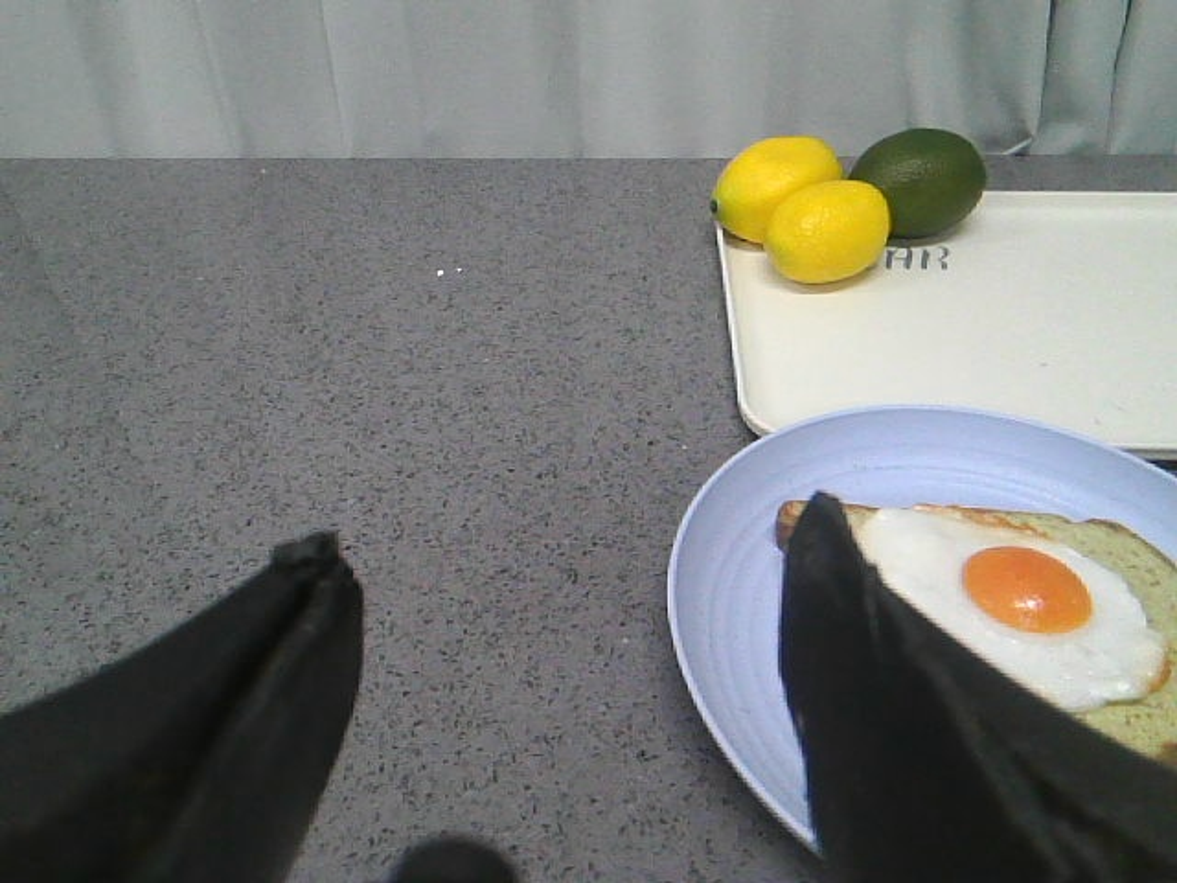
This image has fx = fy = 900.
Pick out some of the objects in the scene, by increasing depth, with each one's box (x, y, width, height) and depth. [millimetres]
fried egg: [855, 508, 311, 204]; 299 mm
light blue plate: [668, 407, 509, 439]; 356 mm
yellow lemon: [763, 180, 127, 103]; 507 mm
white cutting board: [717, 191, 460, 267]; 514 mm
yellow lemon: [710, 136, 132, 107]; 549 mm

